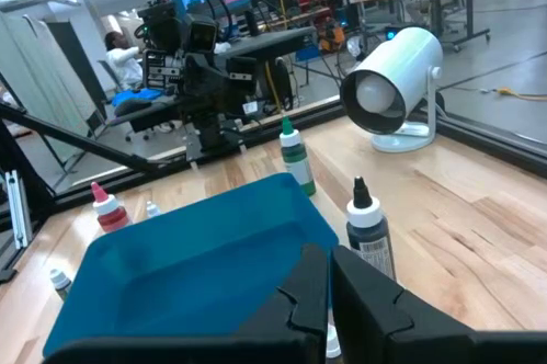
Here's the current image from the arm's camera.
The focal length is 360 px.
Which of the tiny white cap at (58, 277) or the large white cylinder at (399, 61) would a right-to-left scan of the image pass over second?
The tiny white cap.

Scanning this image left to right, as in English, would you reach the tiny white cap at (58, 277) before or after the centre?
Before.

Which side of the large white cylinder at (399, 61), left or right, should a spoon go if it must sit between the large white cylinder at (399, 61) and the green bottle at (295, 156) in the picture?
Left.

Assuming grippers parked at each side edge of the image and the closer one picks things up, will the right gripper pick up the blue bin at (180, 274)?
No.

